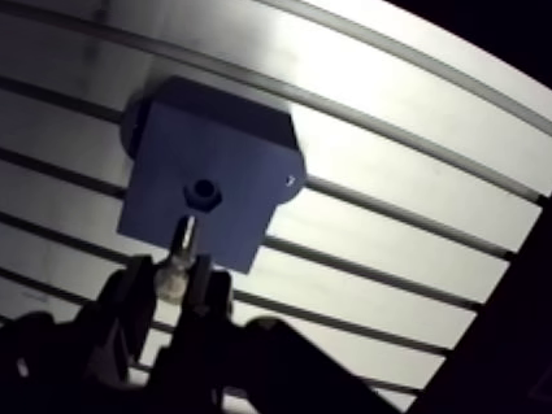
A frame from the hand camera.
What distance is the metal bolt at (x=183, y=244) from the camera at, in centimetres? The depth is 19 cm.
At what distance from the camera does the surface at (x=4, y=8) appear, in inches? About 11 in.
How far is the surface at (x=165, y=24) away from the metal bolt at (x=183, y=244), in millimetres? 151 mm
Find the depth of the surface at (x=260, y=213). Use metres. The depth is 0.25 m.
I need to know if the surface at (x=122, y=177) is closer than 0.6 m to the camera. Yes
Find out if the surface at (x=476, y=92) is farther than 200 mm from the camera Yes
